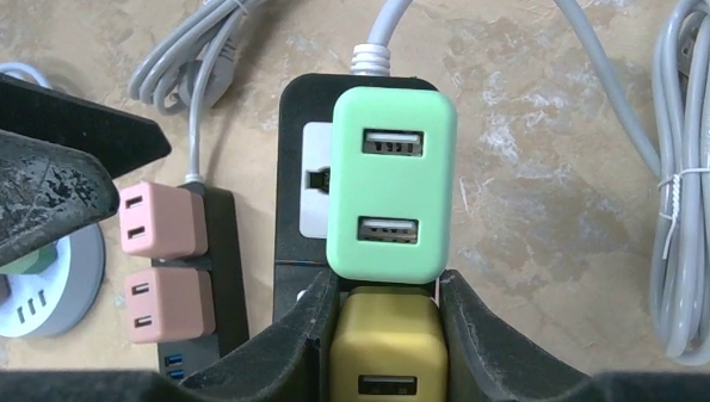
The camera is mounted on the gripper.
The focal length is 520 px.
The z-distance from the camera to the surface at (213, 320) is 321 mm.
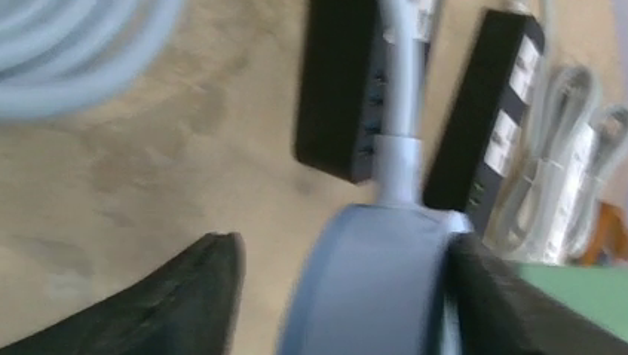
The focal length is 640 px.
The z-distance from the camera to the surface at (167, 58) is 212 mm.
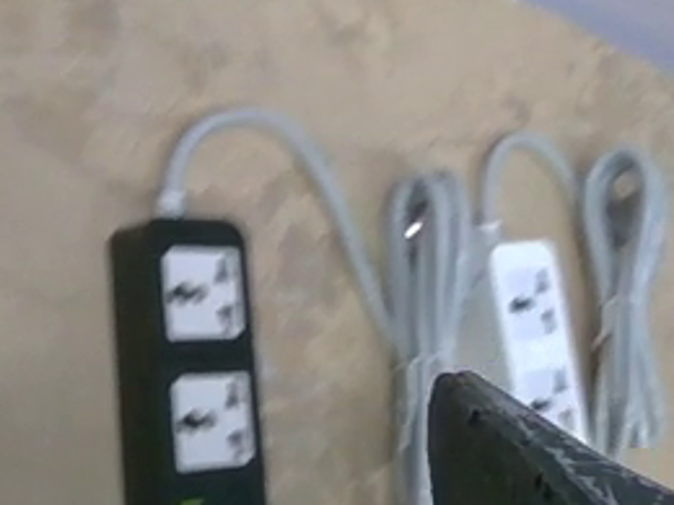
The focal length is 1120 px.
The z-distance from the camera to the surface at (86, 369) is 430 mm.
